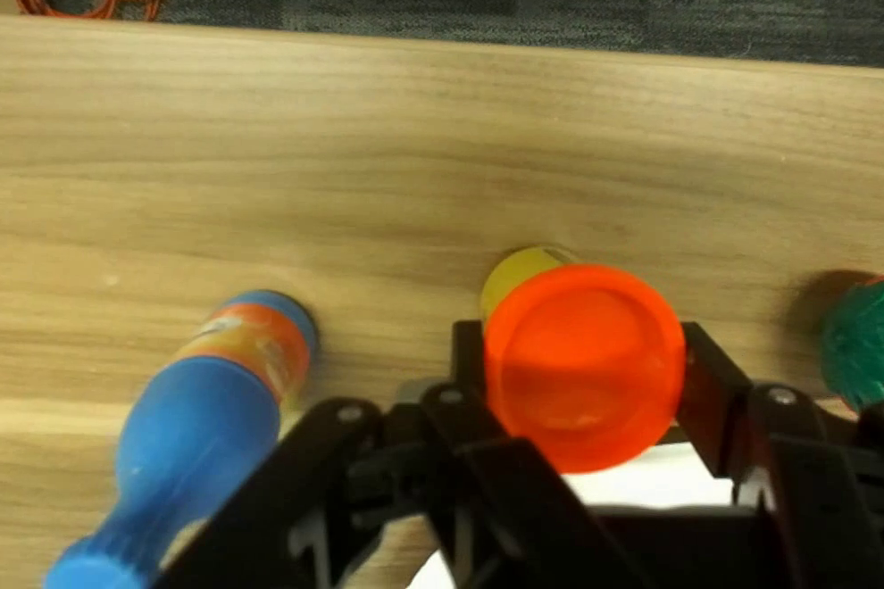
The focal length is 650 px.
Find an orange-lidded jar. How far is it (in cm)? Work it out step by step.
Location: (582, 372)
Opposite edges: (577, 263), (594, 471)
Size in the image = sqrt((594 - 577)^2 + (471 - 263)^2) = 209 px
True size: about 5.0 cm
Distance = focal length * true size / size in the image = 650 * 5.0 / 209 = 15.6 cm
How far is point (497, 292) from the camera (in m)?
0.188
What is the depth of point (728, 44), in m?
1.249
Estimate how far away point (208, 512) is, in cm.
13.3
